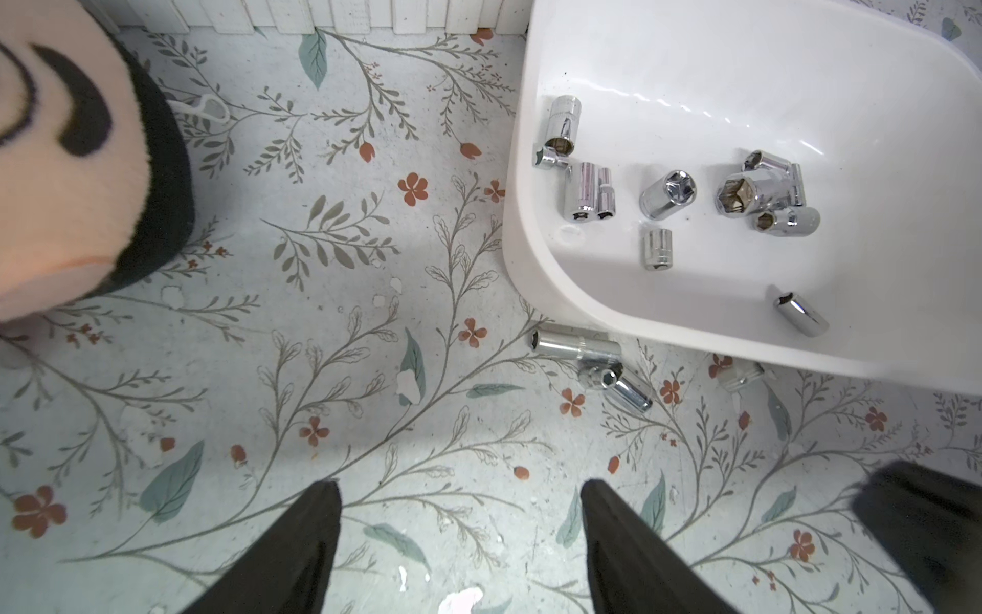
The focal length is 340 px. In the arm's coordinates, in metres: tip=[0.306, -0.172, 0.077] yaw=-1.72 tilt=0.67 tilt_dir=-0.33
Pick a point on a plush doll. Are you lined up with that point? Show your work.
Plush doll: at (97, 203)
Going straight down, the gripper lands at: (446, 445)
Gap right in the image ≈ -0.110 m
Gap up in the image ≈ 0.079 m
Image right, in the arm's axes = (cos(yaw), sin(yaw)) = (cos(-1.72), sin(-1.72)) = (-0.149, -0.989)
Image up, in the arm's axes = (-sin(yaw), cos(yaw)) = (0.989, -0.149)
Move = gap right · image right + gap up · image up = -0.110 · (-0.149, -0.989) + 0.079 · (0.989, -0.149) = (0.095, 0.097) m
Target = tip + move = (0.306, -0.172) + (0.095, 0.097) = (0.401, -0.075) m
Length of the move = √(0.095² + 0.097²) = 0.136 m
Lined up (within 0.02 m)? 0.136 ≥ 0.02, so no
